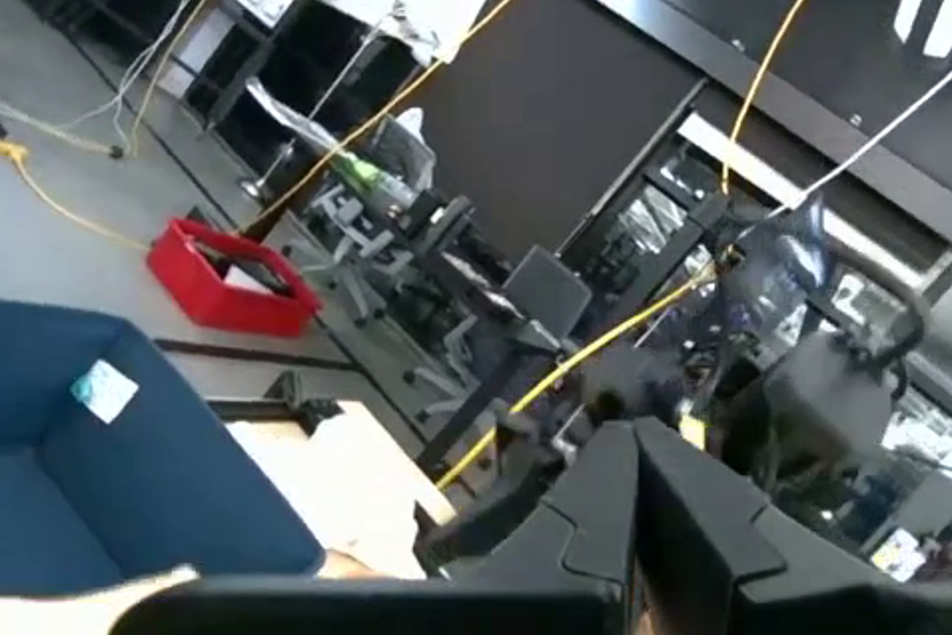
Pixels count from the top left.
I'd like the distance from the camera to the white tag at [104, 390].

51.4 centimetres

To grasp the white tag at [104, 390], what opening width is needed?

4.2 centimetres

